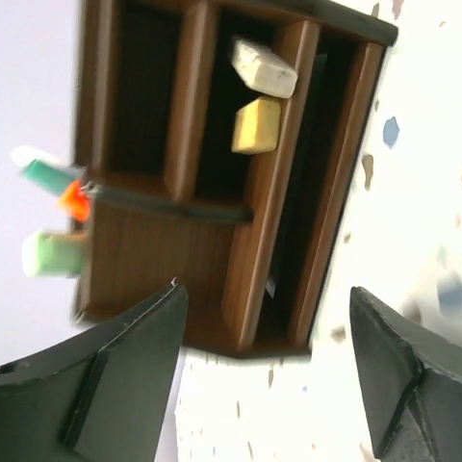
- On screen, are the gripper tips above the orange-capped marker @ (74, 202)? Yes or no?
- No.
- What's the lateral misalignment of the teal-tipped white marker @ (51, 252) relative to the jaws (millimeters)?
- From here, 117 mm left.
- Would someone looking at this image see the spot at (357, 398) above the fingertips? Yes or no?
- No.
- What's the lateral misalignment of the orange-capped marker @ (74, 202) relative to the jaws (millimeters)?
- From here, 104 mm left.
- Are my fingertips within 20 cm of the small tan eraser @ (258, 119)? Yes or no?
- yes
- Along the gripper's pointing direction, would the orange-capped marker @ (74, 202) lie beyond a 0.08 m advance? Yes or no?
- no
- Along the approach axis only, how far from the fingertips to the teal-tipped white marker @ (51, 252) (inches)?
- 1.8 in or so.
